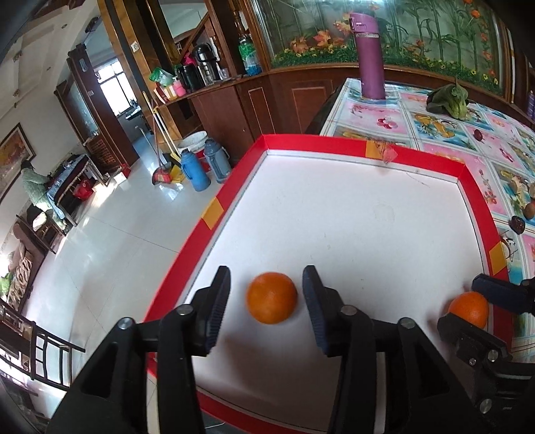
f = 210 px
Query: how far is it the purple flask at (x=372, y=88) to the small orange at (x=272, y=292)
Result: Just about 0.497 meters.
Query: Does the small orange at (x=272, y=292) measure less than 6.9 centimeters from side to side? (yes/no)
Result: yes
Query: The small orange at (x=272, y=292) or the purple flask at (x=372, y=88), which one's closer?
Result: The nearer one is the small orange.
